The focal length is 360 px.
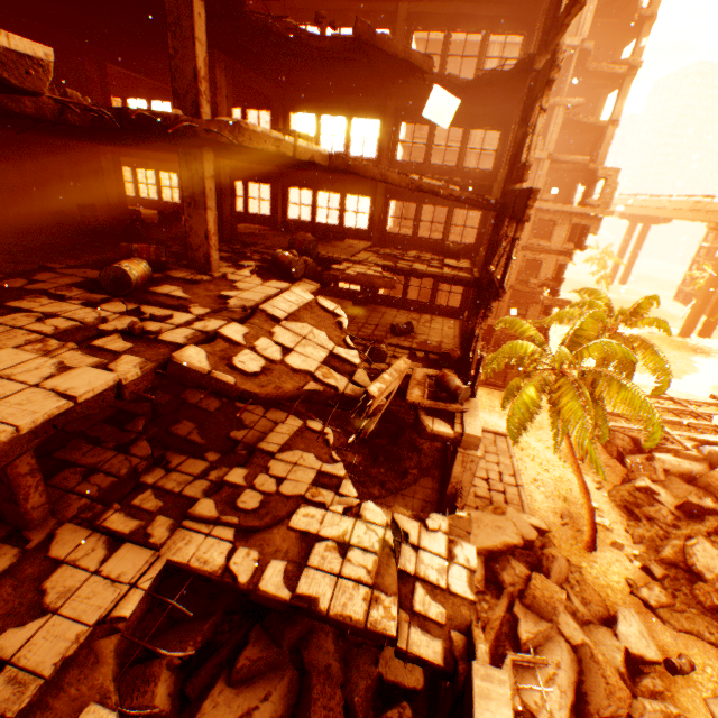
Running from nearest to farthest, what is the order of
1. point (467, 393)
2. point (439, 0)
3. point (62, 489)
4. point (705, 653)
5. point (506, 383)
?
1. point (62, 489)
2. point (467, 393)
3. point (439, 0)
4. point (705, 653)
5. point (506, 383)

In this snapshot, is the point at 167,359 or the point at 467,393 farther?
the point at 467,393

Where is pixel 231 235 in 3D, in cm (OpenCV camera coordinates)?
(-495, -482, 1396)

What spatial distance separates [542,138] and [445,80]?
67.3 ft

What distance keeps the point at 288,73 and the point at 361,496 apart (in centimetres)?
1458

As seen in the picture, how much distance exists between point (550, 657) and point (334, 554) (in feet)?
35.8

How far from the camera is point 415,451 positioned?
1248 cm

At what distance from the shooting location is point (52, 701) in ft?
13.1

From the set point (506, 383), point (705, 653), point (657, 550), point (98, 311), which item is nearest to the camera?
point (98, 311)

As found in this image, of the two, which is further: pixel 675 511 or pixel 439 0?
pixel 675 511

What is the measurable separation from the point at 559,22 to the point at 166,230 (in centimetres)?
1356

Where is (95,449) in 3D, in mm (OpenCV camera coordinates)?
(-5387, 1849, 7352)

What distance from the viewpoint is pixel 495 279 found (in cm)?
995

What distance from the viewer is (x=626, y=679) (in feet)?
39.6

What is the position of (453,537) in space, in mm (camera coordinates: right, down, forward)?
(1813, 3423, 6867)

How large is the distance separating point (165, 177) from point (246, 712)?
65.4 m

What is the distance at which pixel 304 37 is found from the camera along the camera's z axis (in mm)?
9711

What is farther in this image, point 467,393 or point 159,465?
point 467,393

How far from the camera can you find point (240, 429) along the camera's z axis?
9.25 m

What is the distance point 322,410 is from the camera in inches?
535

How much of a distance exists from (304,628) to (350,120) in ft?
57.9

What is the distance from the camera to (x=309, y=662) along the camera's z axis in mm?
6188

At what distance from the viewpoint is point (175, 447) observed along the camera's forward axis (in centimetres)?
821
